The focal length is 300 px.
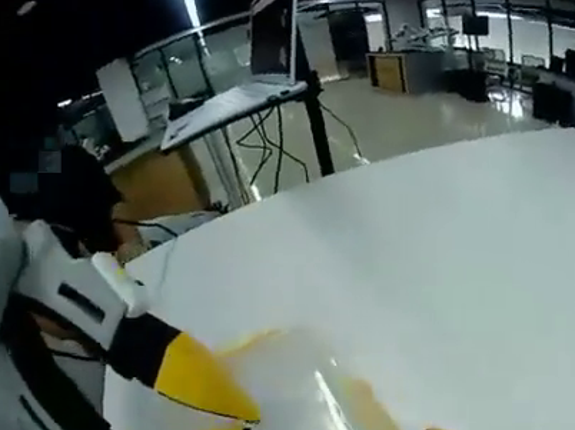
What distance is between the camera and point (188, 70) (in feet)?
16.07

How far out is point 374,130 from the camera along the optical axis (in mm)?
2932

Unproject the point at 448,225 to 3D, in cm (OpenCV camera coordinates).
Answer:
(19.3, 0.5, 32.9)

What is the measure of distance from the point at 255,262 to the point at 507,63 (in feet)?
16.58

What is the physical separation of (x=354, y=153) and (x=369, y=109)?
1573mm

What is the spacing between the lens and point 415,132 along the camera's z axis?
2733 millimetres

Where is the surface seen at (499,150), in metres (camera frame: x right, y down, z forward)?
(0.411, -0.156, 0.489)

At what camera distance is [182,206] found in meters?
1.75

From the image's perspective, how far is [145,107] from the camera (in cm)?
427.7

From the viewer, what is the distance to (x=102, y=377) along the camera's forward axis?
0.880ft

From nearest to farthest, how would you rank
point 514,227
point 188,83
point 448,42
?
point 514,227, point 448,42, point 188,83

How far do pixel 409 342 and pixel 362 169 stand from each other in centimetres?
34.5

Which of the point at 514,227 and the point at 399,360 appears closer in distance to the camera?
the point at 399,360

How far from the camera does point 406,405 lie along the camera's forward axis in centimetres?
17.1

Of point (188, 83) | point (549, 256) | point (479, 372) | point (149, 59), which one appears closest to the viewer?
point (479, 372)

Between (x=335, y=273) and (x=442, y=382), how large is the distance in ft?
0.52

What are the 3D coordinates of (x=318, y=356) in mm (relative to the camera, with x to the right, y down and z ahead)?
(24, 117, 229)

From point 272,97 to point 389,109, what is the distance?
3.56 meters

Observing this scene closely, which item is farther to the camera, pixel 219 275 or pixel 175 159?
pixel 175 159

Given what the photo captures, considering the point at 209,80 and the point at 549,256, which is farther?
the point at 209,80

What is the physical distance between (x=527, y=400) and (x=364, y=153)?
2.48m

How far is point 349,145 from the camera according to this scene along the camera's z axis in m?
2.71

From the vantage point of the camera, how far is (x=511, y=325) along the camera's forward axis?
0.20m
